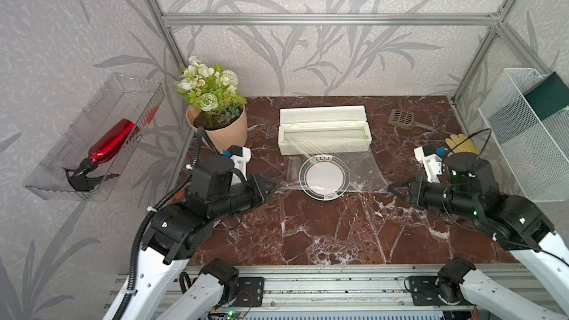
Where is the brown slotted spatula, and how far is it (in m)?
(397, 117), 1.147 m
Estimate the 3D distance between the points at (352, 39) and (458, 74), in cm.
50.2
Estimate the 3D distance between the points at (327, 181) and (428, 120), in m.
0.53
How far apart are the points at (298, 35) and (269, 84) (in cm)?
28.4
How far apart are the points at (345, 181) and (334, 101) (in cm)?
40.6
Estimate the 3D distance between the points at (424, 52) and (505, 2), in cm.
29.9
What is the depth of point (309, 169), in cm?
99.1
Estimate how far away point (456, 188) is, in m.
0.51
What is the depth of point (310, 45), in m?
1.08
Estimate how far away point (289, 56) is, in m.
1.11
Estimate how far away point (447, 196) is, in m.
0.54
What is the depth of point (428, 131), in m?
1.12
